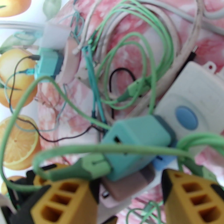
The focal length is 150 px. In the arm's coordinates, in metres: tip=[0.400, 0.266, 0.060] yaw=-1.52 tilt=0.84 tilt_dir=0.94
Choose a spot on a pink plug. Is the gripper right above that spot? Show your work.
Pink plug: at (129, 186)
Spot straight below the gripper: (156, 166)
Offset right in the picture ≈ -0.005 m
Offset up in the picture ≈ -0.009 m
Picture right, in the arm's axes = (cos(yaw), sin(yaw)) = (cos(-1.52), sin(-1.52)) = (0.051, -0.999)
Picture up, in the arm's axes = (-sin(yaw), cos(yaw)) = (0.999, 0.051)
Move = offset right × picture right + offset up × picture up = -0.005 × (0.051, -0.999) + (-0.009) × (0.999, 0.051) = (-0.009, 0.005) m
Goal = tip + move = (0.400, 0.266) + (-0.009, 0.005) = (0.391, 0.271) m
Length of the move = √((-0.009)² + 0.005²) = 0.010 m
Lined up (within 0.02 m)? 0.010 < 0.02, so yes
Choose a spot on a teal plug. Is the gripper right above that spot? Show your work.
Teal plug: at (135, 140)
Spot straight below the gripper: (156, 166)
Offset right in the picture ≈ 0.010 m (measured parallel to the ground, though from here the point appears left of the landing spot)
Offset up in the picture ≈ 0.031 m
Picture right, in the arm's axes = (cos(yaw), sin(yaw)) = (cos(-1.52), sin(-1.52)) = (0.051, -0.999)
Picture up, in the arm's axes = (-sin(yaw), cos(yaw)) = (0.999, 0.051)
Move = offset right × picture right + offset up × picture up = 0.010 × (0.051, -0.999) + 0.031 × (0.999, 0.051) = (0.031, -0.008) m
Goal = tip + move = (0.400, 0.266) + (0.031, -0.008) = (0.431, 0.258) m
Length of the move = √(0.031² + (-0.008)²) = 0.032 m
Lined up (within 0.02 m)? 0.032 ≥ 0.02, so no
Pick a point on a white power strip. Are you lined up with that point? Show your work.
White power strip: at (204, 98)
Spot straight below the gripper: (156, 166)
Offset right in the picture ≈ 0.038 m
Offset up in the picture ≈ 0.053 m
Picture right, in the arm's axes = (cos(yaw), sin(yaw)) = (cos(-1.52), sin(-1.52)) = (0.051, -0.999)
Picture up, in the arm's axes = (-sin(yaw), cos(yaw)) = (0.999, 0.051)
Move = offset right × picture right + offset up × picture up = 0.038 × (0.051, -0.999) + 0.053 × (0.999, 0.051) = (0.055, -0.035) m
Goal = tip + move = (0.400, 0.266) + (0.055, -0.035) = (0.455, 0.231) m
Length of the move = √(0.055² + (-0.035)²) = 0.065 m
Lined up (within 0.02 m)? 0.065 ≥ 0.02, so no
